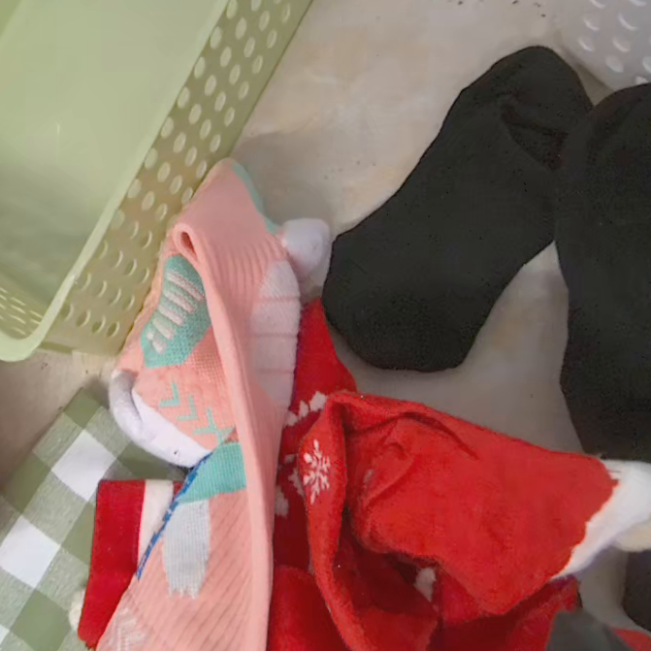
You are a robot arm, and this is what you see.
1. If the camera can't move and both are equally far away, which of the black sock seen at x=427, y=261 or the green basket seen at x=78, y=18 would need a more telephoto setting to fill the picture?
the black sock
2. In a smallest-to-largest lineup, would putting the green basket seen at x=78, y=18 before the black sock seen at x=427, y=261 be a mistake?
yes
